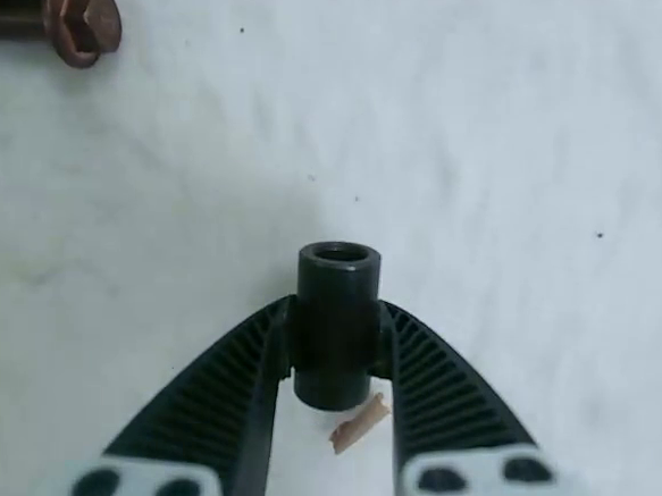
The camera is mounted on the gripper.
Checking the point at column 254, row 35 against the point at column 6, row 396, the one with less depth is the point at column 254, row 35.
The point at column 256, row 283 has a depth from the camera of 14.4cm.
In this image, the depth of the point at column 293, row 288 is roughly 14.4cm.
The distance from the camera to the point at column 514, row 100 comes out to 13.2cm.
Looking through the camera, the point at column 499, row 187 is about 13.6cm away.
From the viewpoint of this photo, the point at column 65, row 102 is 13.7cm away.
